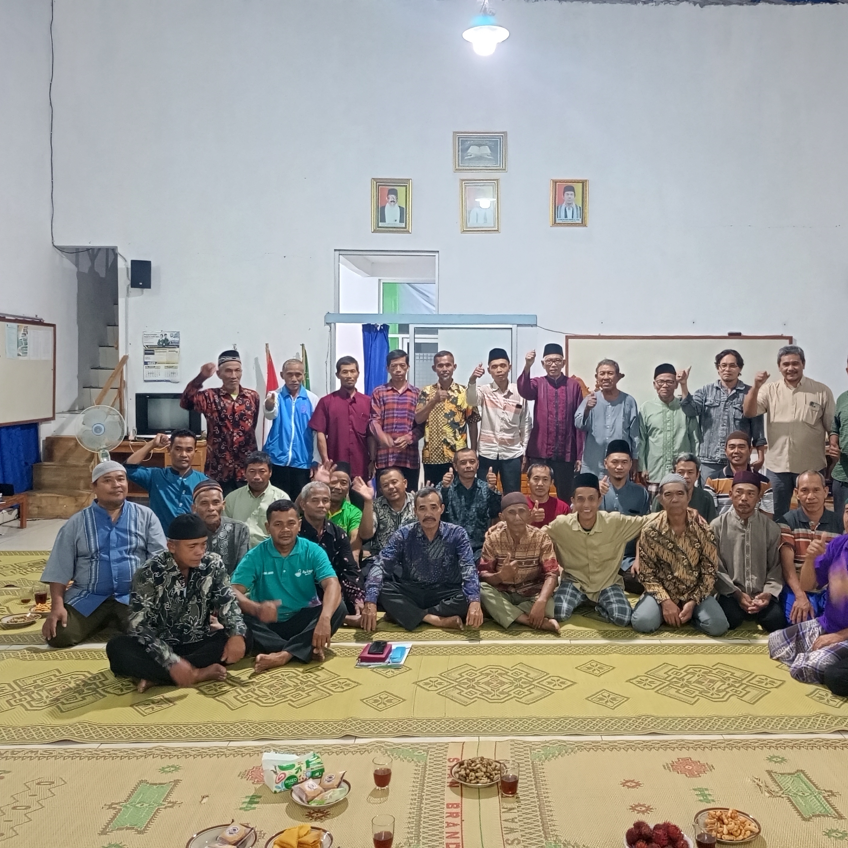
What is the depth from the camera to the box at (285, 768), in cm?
310.8
